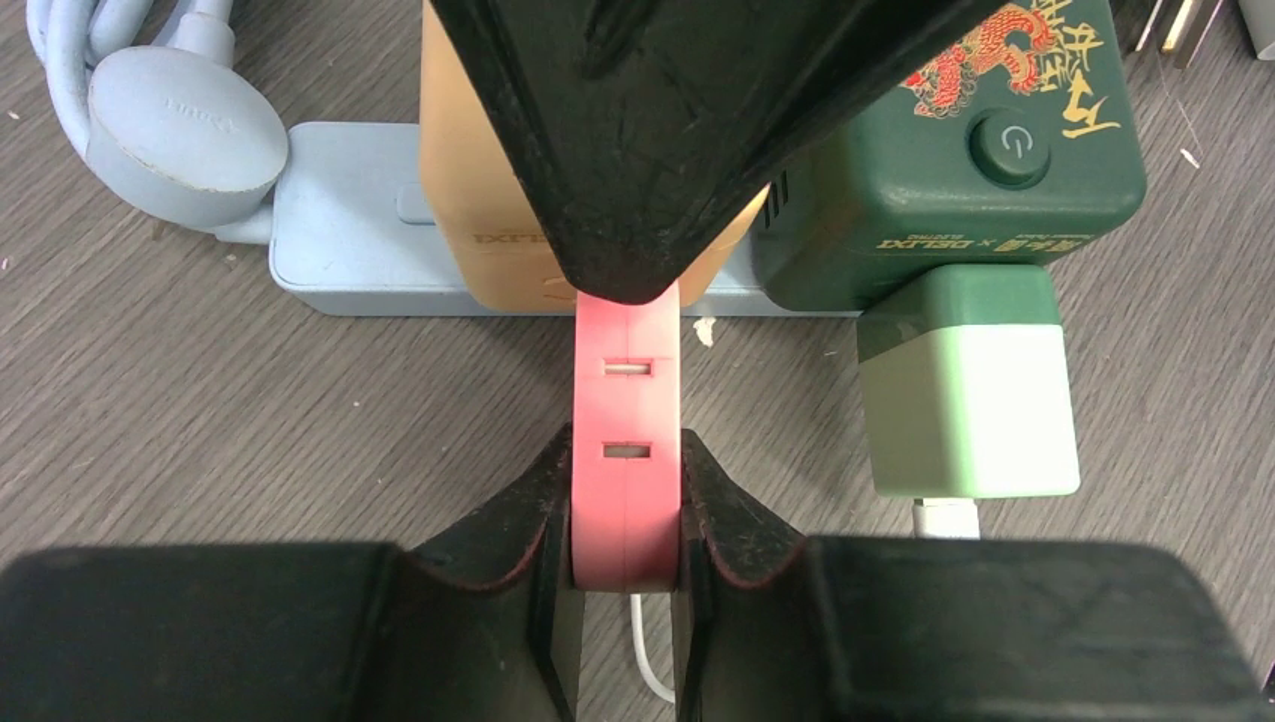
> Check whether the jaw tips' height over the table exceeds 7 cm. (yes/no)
no
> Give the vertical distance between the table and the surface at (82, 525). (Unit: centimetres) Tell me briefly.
Relative to the table, the height of the surface at (82, 525) is 0.0 cm.
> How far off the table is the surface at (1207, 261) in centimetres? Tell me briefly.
Relative to the table, the height of the surface at (1207, 261) is 0.0 cm.
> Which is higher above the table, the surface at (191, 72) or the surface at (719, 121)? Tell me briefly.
The one that's higher is the surface at (719, 121).
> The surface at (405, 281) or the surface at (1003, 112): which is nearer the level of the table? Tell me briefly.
The one that's lower is the surface at (405, 281).
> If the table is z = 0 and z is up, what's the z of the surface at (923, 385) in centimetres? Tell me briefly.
Relative to the table, the height of the surface at (923, 385) is 6.0 cm.
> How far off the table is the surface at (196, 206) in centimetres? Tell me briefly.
The surface at (196, 206) is 3.8 cm above the table.
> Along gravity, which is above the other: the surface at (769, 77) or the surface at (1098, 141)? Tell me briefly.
Of the surface at (769, 77) and the surface at (1098, 141), the surface at (769, 77) is higher.
